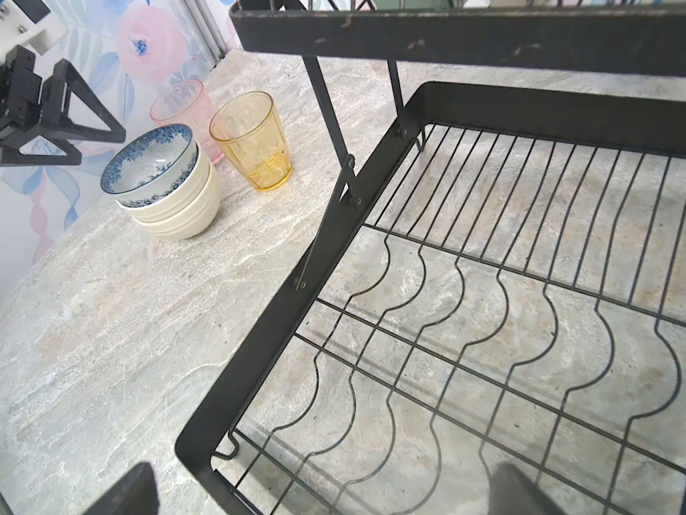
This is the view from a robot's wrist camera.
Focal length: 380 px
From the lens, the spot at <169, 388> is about 37.8 cm away.
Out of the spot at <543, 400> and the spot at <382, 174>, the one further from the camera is the spot at <382, 174>.
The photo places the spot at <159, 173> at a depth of 42.2 cm.
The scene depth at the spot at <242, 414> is 31.4 cm.
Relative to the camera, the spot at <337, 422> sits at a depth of 31.1 cm.
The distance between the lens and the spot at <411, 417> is 29.9 cm.
